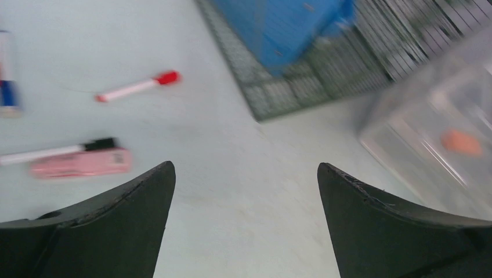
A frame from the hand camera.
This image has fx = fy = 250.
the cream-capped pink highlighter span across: 0.024 metres.
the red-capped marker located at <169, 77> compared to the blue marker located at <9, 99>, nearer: The blue marker.
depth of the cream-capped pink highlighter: 0.258 metres.
